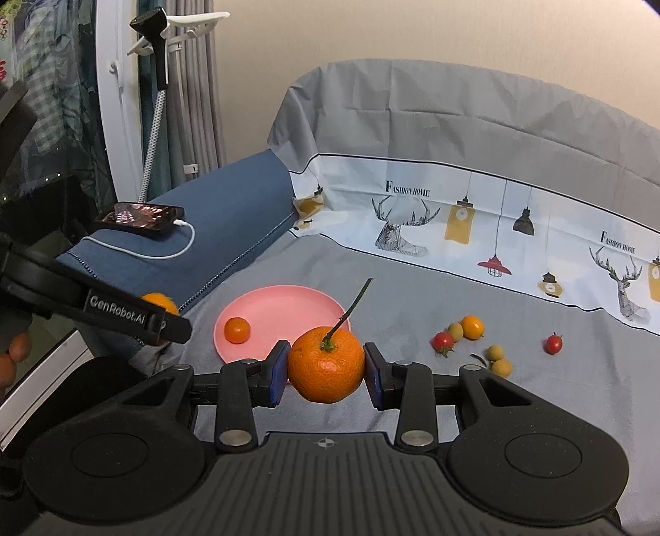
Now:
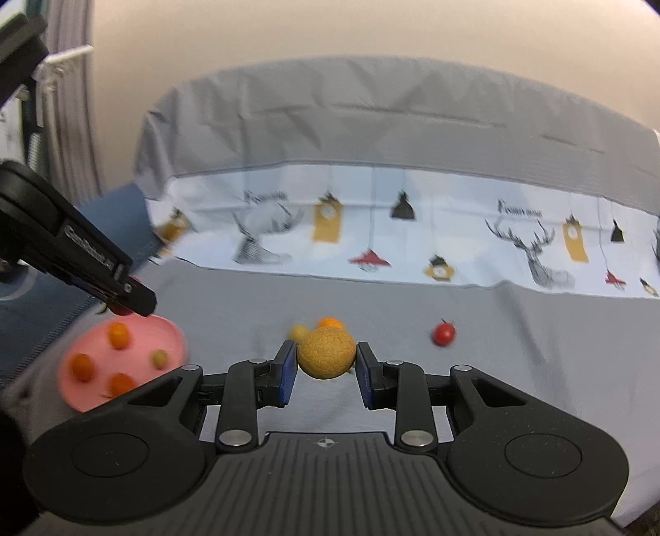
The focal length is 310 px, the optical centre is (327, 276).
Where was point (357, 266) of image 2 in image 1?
[485, 270]
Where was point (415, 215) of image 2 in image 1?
[534, 232]
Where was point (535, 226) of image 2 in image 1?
[627, 261]
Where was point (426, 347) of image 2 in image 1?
[539, 354]
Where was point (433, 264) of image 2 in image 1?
[546, 280]
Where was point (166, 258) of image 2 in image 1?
[305, 232]
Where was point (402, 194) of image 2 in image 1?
[527, 210]
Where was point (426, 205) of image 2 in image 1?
[544, 224]
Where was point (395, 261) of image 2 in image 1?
[515, 271]
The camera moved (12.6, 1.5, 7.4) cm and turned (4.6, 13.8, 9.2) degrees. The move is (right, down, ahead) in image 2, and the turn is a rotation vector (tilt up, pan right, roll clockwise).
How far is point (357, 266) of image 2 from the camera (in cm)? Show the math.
Match in image 1: (485, 270)
Lens distortion: too large to triangulate
Depth by eye ≈ 59.8 cm
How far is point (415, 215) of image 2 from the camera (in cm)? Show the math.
Match in image 1: (534, 232)
Lens distortion: too large to triangulate
Depth by eye ≈ 67.7 cm
